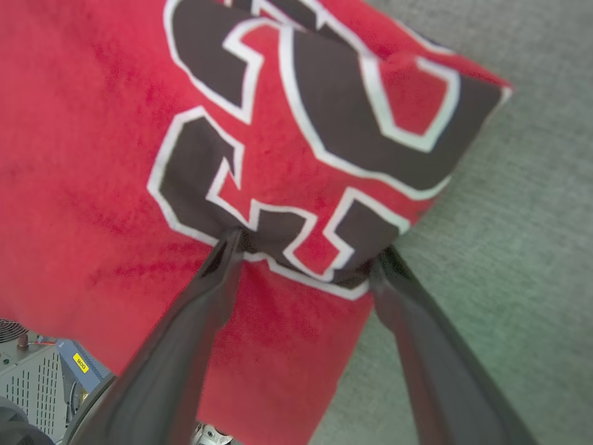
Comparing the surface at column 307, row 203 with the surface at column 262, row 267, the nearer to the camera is the surface at column 307, row 203.
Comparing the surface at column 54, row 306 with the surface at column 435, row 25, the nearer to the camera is the surface at column 435, row 25.
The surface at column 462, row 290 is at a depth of 90 mm.
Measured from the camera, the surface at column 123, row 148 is 110 mm away.
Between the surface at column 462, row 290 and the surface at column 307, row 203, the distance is 54 mm.
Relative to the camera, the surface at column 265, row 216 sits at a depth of 95 mm.
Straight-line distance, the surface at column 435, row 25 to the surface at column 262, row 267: 89 mm.
